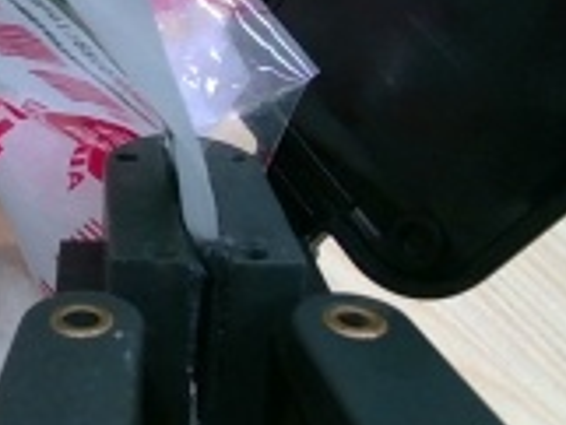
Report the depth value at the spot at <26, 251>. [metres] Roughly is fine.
About 0.13 m from the camera.
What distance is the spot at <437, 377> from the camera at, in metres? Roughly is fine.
0.07 m or so.
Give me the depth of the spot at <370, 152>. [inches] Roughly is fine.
The spot at <370, 152> sits about 6 in away.
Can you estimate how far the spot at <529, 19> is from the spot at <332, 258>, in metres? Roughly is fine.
Just about 0.16 m.
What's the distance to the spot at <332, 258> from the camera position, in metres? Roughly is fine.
The spot at <332, 258> sits about 0.29 m away.
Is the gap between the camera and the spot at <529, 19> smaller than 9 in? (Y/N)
Y
